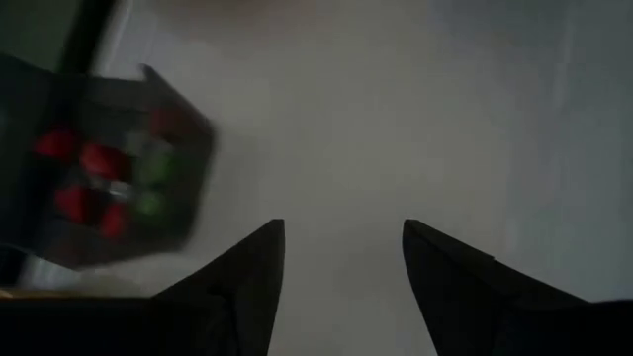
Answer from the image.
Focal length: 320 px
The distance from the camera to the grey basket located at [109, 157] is 28.9 cm.
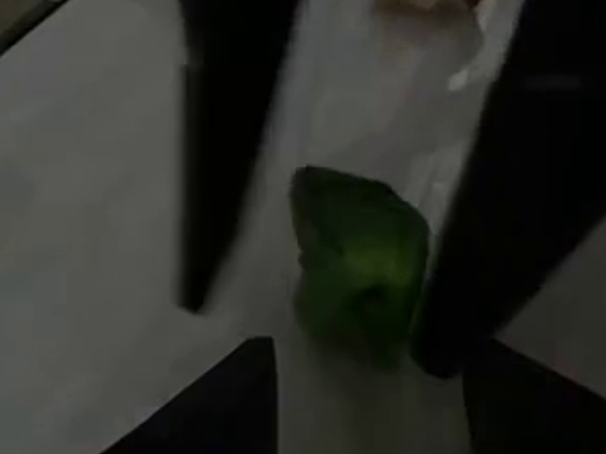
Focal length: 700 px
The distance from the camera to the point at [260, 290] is 13.5 cm.
